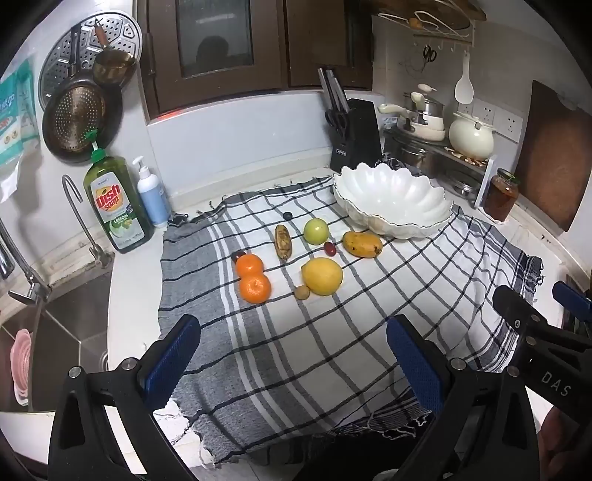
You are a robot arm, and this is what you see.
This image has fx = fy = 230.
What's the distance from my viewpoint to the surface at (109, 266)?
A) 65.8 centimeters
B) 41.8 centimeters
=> B) 41.8 centimeters
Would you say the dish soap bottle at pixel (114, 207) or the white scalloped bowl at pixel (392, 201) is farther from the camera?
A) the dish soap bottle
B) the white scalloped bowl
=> B) the white scalloped bowl
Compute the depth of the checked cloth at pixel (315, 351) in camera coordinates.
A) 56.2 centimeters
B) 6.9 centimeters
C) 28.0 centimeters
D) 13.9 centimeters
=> C) 28.0 centimeters
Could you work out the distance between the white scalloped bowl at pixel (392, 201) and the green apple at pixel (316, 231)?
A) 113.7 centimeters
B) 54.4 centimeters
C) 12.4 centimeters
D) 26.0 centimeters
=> D) 26.0 centimeters
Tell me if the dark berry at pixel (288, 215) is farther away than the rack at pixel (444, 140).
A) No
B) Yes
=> A) No
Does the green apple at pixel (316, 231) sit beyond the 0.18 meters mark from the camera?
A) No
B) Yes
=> B) Yes
